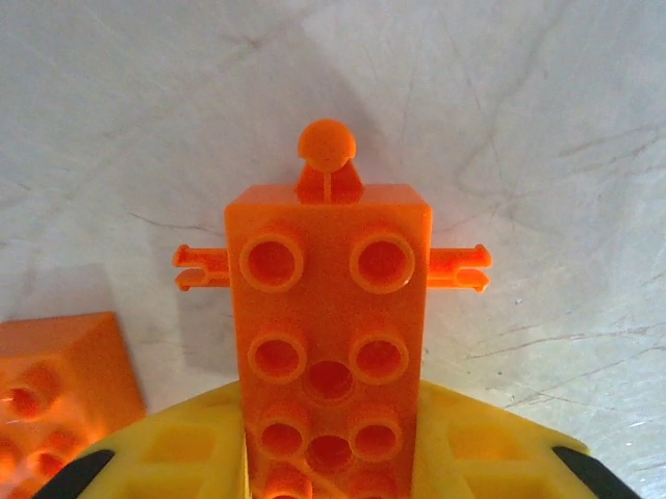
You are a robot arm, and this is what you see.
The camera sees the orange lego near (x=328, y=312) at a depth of 67 mm.
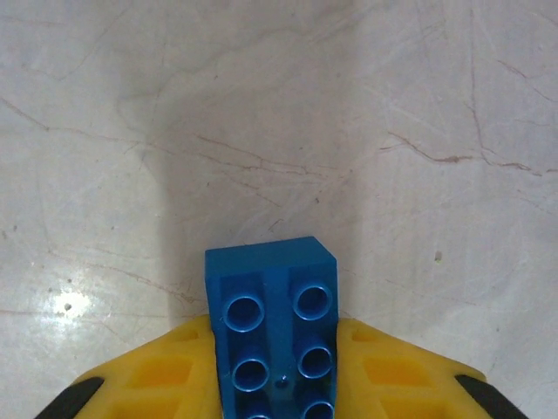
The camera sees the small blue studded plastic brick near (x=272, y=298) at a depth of 81 mm.
